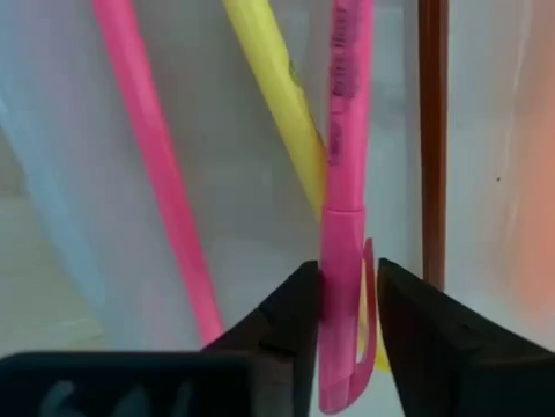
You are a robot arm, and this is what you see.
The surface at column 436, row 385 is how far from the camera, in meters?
0.064 meters.
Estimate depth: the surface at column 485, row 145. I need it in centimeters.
13.5 centimeters.
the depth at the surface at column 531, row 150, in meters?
0.140 meters.
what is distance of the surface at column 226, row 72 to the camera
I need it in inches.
3.9 inches.
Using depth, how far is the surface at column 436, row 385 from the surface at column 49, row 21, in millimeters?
107 millimeters.
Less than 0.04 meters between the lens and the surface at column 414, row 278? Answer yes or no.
No.
